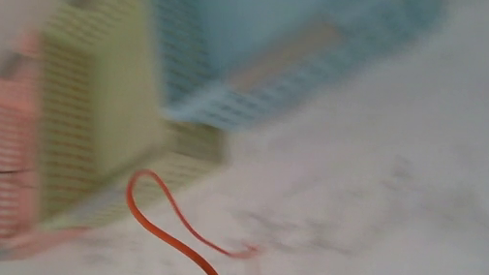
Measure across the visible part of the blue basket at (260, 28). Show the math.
Actual size ~ 21.7 cm
Edge pixels: (158, 28), (426, 28)
Size in the image = 426 - 158 = 268 px
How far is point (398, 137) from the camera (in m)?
0.269
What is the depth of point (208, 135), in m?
0.354
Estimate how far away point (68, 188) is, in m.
0.447
